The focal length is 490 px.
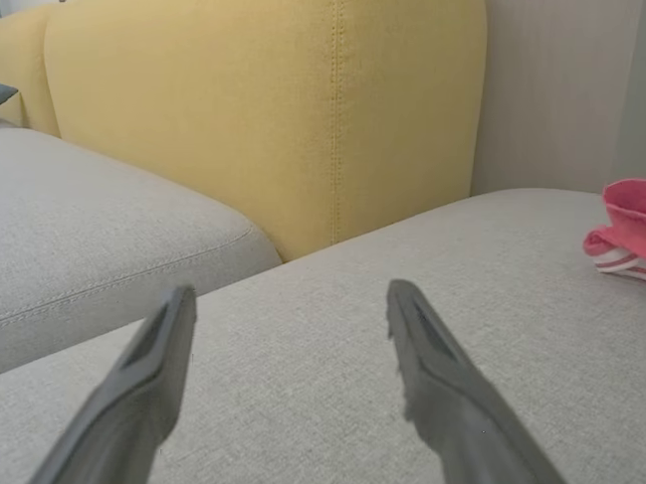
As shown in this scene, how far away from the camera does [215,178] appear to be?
709 millimetres

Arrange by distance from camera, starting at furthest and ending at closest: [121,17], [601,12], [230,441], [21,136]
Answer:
[21,136] > [121,17] > [601,12] > [230,441]

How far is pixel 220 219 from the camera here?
1.889ft

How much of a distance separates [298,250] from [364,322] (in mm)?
344

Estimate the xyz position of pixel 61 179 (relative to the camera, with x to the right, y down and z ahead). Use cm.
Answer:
(-37.9, -9.1, 67.7)

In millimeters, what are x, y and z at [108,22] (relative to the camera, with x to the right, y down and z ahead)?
(-403, -416, 892)

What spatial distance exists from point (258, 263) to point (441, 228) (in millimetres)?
220

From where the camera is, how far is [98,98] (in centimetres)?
100.2

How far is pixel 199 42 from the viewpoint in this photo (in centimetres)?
66.3

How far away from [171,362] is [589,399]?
8.13 inches

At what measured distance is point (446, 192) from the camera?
2.243 feet

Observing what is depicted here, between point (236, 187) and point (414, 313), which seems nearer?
point (414, 313)

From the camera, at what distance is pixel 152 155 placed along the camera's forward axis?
860 mm

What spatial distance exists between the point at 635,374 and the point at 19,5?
2.93m

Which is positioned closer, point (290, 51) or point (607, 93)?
point (290, 51)

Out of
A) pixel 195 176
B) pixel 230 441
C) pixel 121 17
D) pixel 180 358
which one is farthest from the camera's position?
pixel 121 17

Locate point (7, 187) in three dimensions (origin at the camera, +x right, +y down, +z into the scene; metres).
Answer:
(-0.428, -0.075, 0.627)

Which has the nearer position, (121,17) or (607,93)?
(607,93)

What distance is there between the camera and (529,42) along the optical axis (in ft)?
2.14

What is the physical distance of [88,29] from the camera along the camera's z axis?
0.98 metres

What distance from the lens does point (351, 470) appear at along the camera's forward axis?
18.4cm

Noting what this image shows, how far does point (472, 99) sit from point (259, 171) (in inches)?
11.82

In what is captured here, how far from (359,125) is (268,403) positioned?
39.3 centimetres
